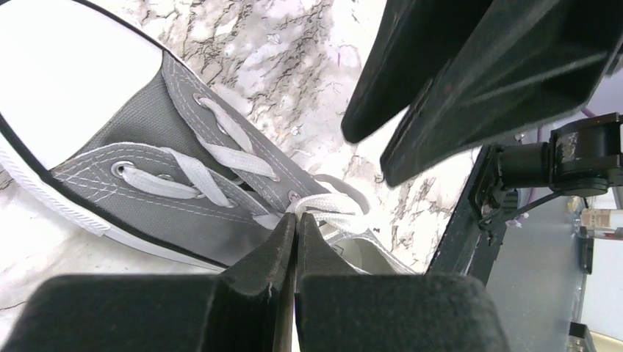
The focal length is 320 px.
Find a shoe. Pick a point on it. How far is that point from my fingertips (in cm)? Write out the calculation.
Where the fingertips would meet: pixel (299, 220), depth ≈ 14.9 cm
Shoe: pixel (131, 149), depth ≈ 13.4 cm
Forward = object depth - fingertip depth = 13.4 - 14.9 = -1.5 cm
Right of the fingertips ≈ -7.1 cm
Down from the fingertips ≈ -3.1 cm
Straight-line distance = sqrt(forward^2 + right^2 + down^2) = sqrt((-1.5)^2 + (-7.1)^2 + (-3.1)^2) = 7.9 cm
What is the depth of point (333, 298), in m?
0.032
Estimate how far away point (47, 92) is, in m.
0.121
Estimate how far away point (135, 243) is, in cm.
15.0
